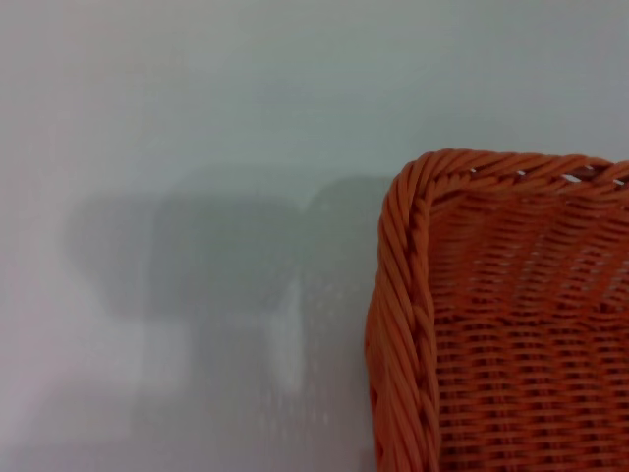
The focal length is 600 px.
Seen from the camera, pixel (475, 56) lies at a depth of 34.6 centimetres.
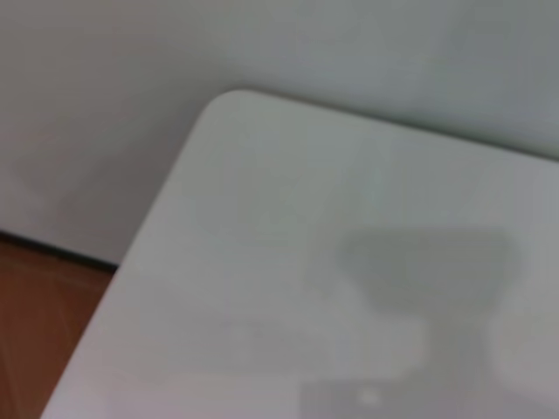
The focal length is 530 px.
Seen from the camera, pixel (252, 400) lies at a depth of 30.4 centimetres.
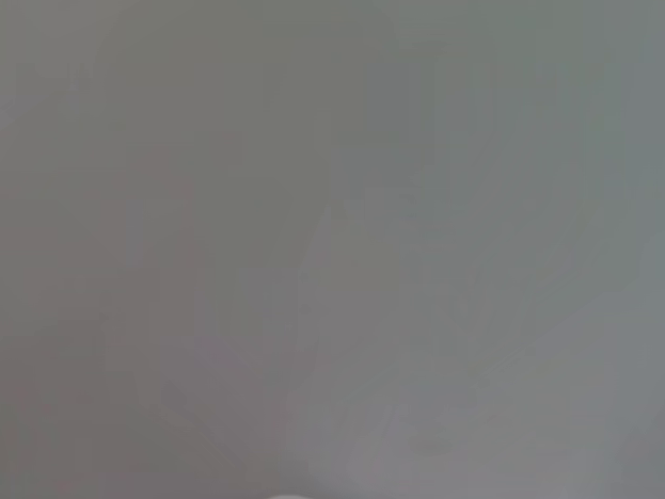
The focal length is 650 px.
Seen from the camera, pixel (415, 387) lies at a depth of 39.1 centimetres.
